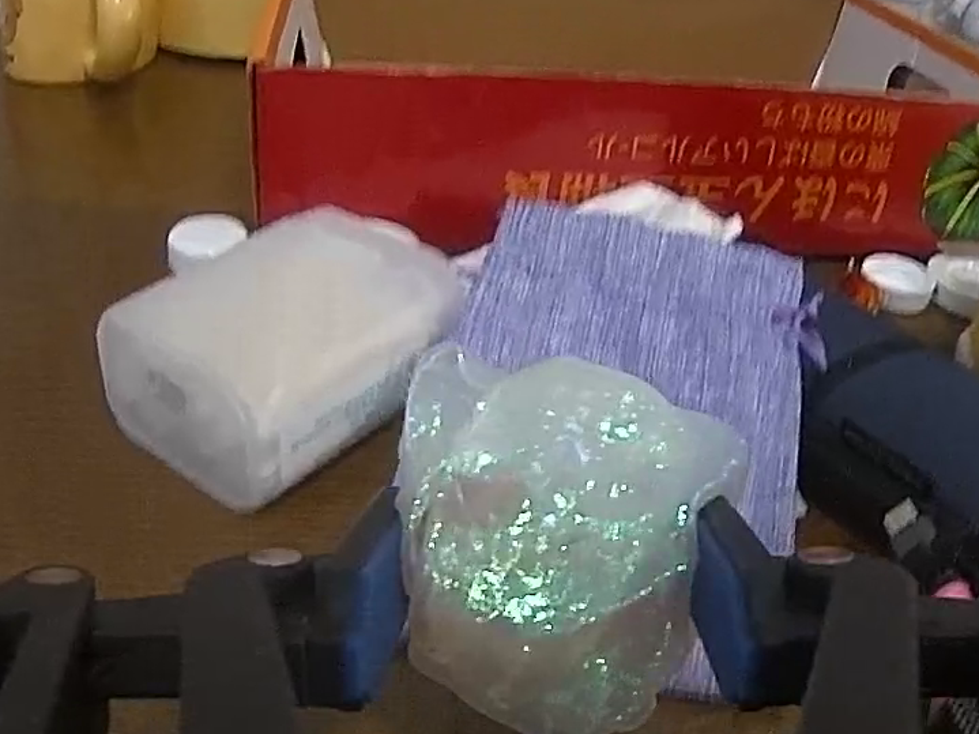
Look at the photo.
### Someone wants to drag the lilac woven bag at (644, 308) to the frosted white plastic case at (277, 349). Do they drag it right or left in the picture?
left

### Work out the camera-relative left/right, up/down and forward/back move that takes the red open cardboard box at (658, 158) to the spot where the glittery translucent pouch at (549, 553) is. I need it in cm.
3.8 centimetres to the left, then 7.8 centimetres down, then 22.9 centimetres back

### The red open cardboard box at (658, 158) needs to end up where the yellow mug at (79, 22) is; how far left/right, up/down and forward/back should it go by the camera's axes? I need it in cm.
29.3 centimetres to the left, then 9.2 centimetres up, then 12.9 centimetres forward

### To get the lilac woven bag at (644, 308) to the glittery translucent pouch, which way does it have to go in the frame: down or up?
down

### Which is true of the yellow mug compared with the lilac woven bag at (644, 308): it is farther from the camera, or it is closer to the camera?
farther

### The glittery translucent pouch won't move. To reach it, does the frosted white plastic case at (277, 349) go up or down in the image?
down

